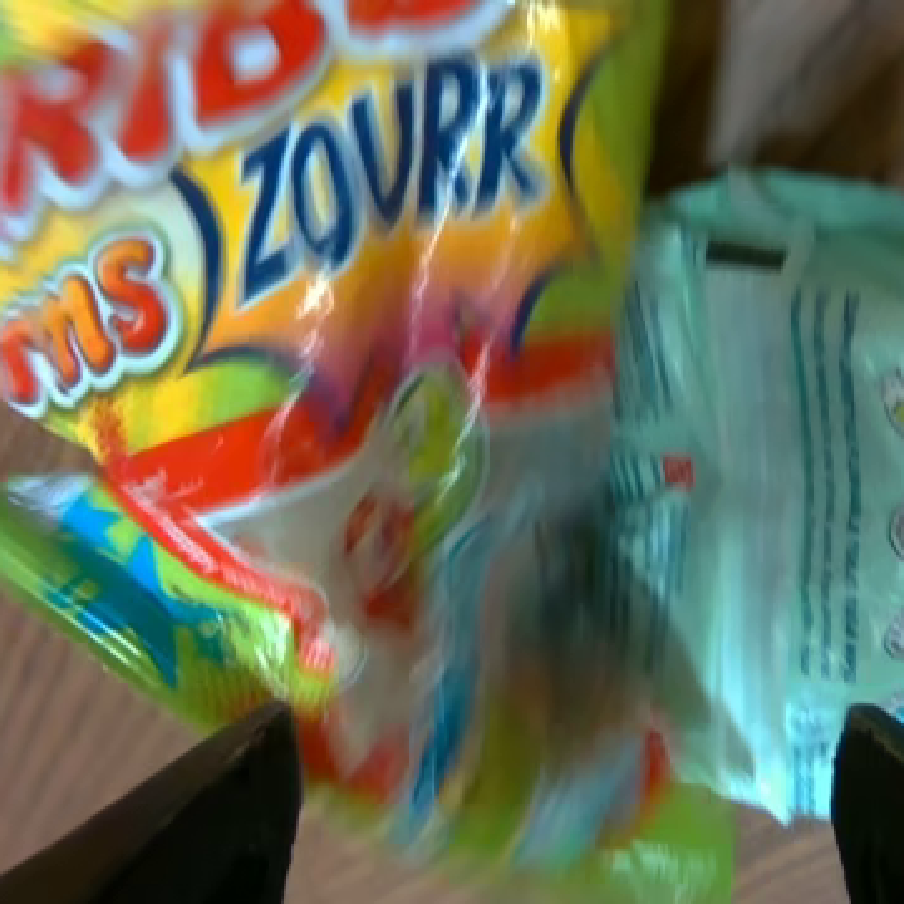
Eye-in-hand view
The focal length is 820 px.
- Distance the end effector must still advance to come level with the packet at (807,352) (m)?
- The packet at (807,352): 0.03 metres.
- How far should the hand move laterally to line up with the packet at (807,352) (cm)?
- 3 centimetres to the right, roughly.
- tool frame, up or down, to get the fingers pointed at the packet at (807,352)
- You'd move up.
